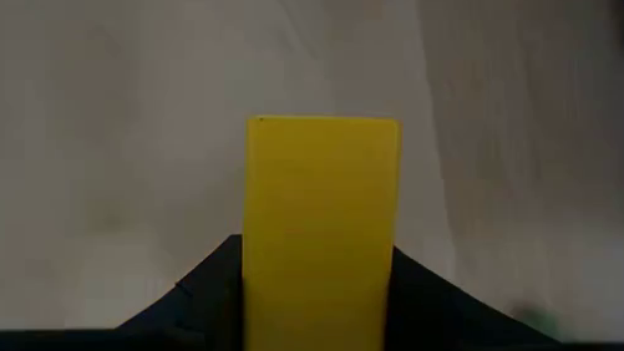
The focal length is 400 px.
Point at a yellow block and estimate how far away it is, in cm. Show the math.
Position in the image: (323, 159)
Endpoints: (243, 259), (390, 264)
Size in pixels = sqrt((390 - 243)^2 + (264 - 259)^2) = 147 px
Physical size: about 3.0 cm
Depth = focal length * physical size / size in pixels = 400 * 3.0 / 147 = 8.2 cm
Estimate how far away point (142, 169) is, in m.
0.18
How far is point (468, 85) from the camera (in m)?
0.18
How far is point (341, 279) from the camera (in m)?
0.08
